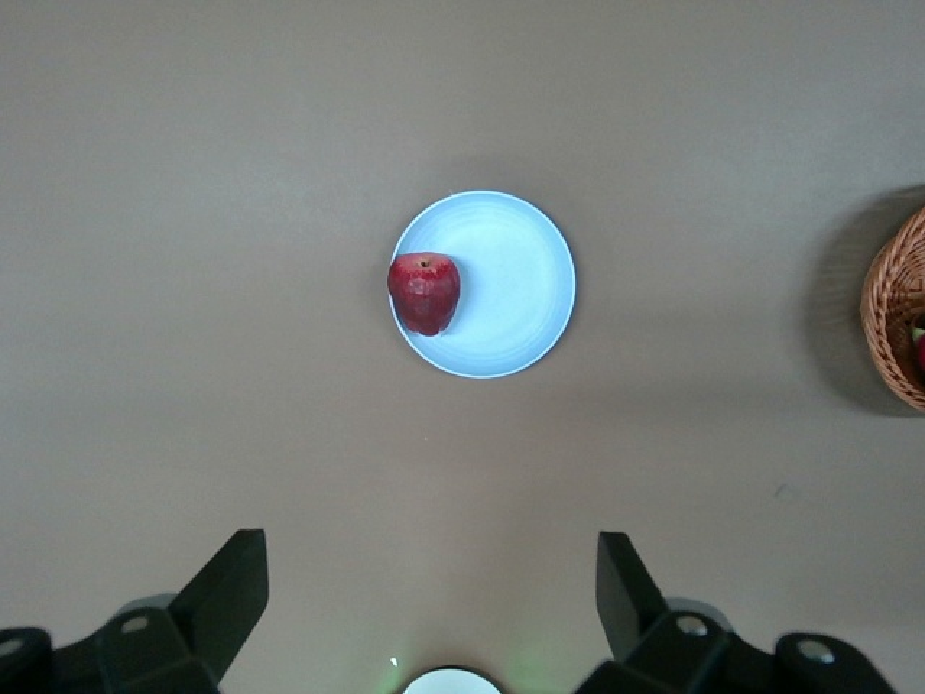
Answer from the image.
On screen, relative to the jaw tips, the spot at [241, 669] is lower.
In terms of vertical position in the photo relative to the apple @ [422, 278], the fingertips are further down.
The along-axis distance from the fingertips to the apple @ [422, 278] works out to 0.402 m.
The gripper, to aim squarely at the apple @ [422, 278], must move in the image up.
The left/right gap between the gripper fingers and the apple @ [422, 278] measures 0.034 m to the left.
